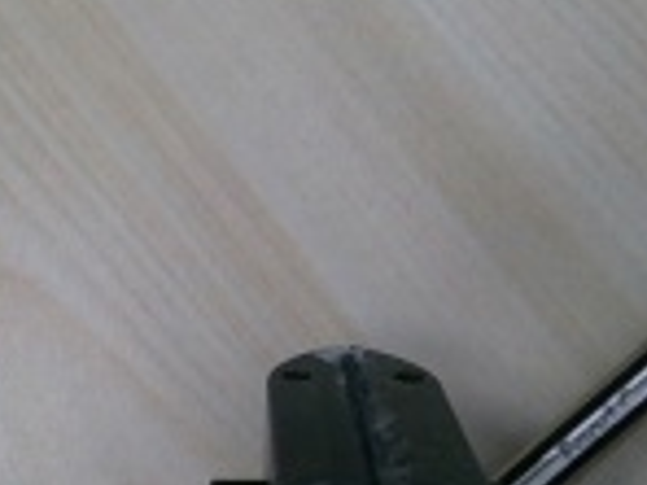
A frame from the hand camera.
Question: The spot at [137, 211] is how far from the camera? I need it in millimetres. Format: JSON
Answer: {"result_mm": 130}

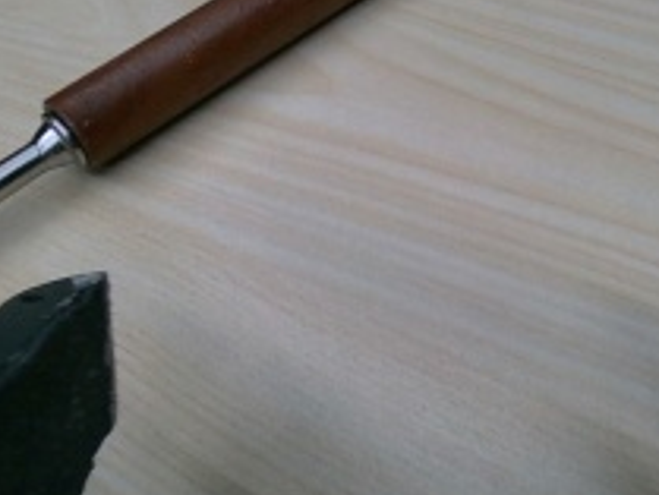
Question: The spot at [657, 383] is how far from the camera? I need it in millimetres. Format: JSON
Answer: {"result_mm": 118}

